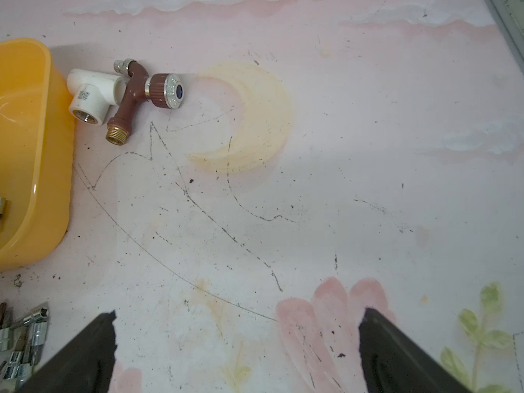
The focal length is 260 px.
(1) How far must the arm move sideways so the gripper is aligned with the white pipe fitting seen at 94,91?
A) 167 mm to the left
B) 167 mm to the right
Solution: A
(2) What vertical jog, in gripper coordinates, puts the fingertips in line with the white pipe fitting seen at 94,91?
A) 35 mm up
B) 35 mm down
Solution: A
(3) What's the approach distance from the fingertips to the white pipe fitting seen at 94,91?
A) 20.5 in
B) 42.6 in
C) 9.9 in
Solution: C
